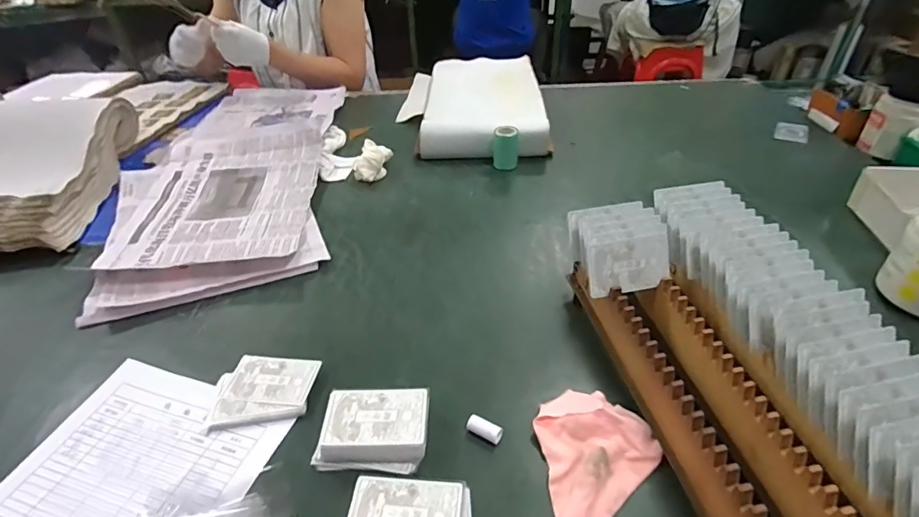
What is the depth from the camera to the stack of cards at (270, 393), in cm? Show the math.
Opposite edges: (205, 429), (321, 361)
Real size parallel to the image plane ≈ 13.1 cm
Size in the image = √((321 - 205)² + (429 - 361)²) = 134 px
Focal length ≈ 480 px
Depth = focal length · real size / size in the image = 480 · 13.1 / 134 = 46.9 cm
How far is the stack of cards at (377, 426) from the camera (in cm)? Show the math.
Opposite edges: (320, 430), (427, 430)
Real size parallel to the image plane ≈ 9.3 cm
Size in the image = 427 - 320 = 107 px
Depth = focal length · real size / size in the image = 480 · 9.3 / 107 = 41.7 cm
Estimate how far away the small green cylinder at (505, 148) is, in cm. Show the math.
Opposite edges: (505, 125), (505, 171)
Real size parallel to the image plane ≈ 7.7 cm
Size in the image = 171 - 125 = 46 px
Depth = focal length · real size / size in the image = 480 · 7.7 / 46 = 80.3 cm
